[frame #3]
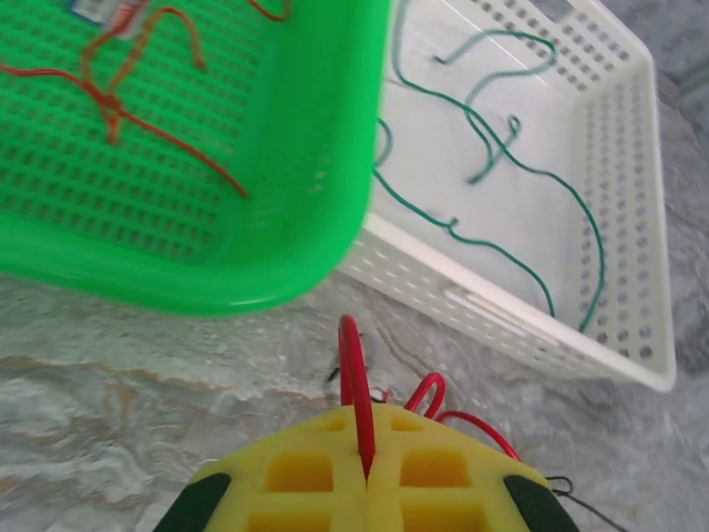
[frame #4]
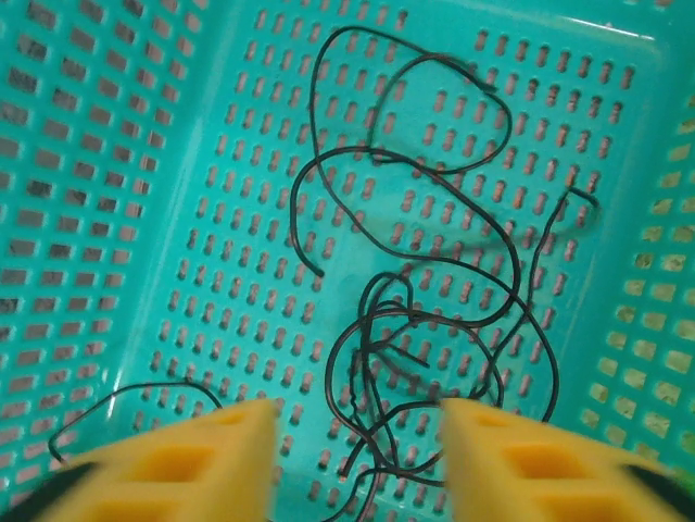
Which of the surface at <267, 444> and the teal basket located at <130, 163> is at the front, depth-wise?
Pretty sure it's the surface at <267, 444>.
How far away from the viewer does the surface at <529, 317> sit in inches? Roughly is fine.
Its depth is about 7 inches.
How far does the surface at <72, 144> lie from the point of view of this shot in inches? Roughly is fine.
Looks like 6 inches.
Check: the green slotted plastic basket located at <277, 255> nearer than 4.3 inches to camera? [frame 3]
no
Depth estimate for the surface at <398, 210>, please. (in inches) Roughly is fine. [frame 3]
12 inches.
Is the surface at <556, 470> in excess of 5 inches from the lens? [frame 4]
no
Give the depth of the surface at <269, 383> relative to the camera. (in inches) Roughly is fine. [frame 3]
Its depth is about 9 inches.
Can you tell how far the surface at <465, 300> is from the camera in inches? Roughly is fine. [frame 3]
10 inches.
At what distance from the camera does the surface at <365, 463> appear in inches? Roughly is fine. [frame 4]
Maybe 7 inches.
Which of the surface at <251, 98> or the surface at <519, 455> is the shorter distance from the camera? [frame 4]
Should be the surface at <519, 455>.
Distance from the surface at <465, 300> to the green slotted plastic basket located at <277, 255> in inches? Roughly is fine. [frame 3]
My estimate is 5 inches.
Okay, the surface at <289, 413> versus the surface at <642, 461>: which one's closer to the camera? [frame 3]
Looks like the surface at <289, 413>.
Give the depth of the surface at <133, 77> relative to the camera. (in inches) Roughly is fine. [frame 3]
It's 9 inches away.
